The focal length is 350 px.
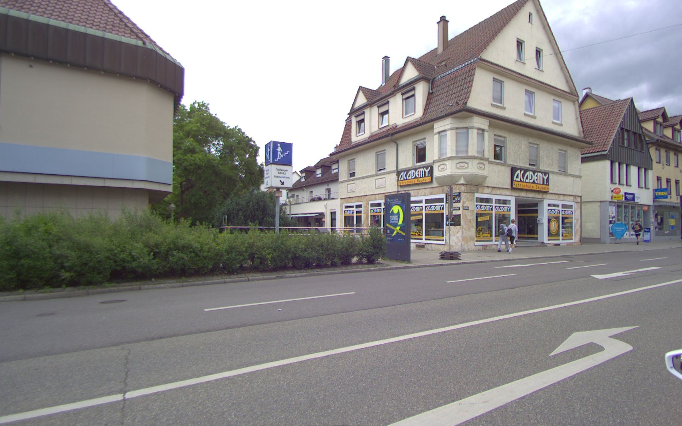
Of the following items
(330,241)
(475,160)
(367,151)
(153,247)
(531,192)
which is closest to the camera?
(153,247)

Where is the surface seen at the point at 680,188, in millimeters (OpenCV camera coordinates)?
(34980, -2723, 36351)

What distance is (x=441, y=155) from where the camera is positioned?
19.4 metres

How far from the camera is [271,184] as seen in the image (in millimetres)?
11461

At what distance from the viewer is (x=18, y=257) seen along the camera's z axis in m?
7.34

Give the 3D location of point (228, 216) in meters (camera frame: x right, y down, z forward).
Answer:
(-5.01, 0.02, 15.23)

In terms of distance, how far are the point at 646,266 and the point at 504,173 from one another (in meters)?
9.86

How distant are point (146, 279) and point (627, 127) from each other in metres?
36.4

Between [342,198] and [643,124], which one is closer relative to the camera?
[342,198]

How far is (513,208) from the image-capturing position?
2434 centimetres

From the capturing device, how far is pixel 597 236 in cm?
2739

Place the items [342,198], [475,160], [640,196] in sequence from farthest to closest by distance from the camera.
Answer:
1. [640,196]
2. [342,198]
3. [475,160]

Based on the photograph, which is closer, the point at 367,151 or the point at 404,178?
the point at 404,178

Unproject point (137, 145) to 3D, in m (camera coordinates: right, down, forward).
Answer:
(-8.06, -2.63, 13.69)

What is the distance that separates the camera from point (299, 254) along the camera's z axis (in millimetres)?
10704

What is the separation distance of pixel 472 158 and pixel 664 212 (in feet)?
94.3

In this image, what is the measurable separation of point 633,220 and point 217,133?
124 feet

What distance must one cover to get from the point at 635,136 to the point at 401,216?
29.9m

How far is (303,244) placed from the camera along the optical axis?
10.9 meters

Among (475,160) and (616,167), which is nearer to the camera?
(475,160)

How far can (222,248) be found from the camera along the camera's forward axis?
31.2 ft

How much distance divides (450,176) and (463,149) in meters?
1.52

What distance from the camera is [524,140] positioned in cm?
2178
